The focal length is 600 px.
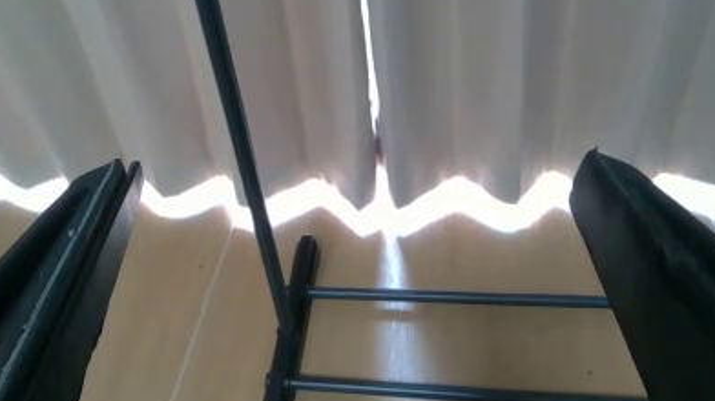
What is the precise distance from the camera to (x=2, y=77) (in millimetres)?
1003

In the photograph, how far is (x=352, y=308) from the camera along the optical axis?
0.963m

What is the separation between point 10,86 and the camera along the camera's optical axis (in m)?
1.015

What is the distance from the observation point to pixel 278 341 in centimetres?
90.1

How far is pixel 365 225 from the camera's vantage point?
108.5 cm

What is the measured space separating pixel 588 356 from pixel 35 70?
0.992 m

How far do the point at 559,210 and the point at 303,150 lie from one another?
45.6 cm

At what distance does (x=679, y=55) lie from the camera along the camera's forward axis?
0.846m

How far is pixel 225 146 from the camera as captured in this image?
3.443 ft

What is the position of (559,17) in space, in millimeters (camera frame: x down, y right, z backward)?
(-248, 267, -825)

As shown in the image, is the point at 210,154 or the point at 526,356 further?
the point at 210,154

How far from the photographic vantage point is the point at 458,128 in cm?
96.3

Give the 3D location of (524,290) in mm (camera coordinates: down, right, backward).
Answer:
(140, 253, -945)

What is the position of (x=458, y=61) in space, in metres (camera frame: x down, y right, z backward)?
(-0.204, 0.142, -0.884)

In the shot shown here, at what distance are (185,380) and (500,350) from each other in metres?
0.474

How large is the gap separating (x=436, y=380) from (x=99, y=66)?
740mm

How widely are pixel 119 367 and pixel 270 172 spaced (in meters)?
0.409

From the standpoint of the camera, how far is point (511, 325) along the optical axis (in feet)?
2.958

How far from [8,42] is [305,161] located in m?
0.536

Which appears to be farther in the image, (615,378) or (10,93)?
(10,93)
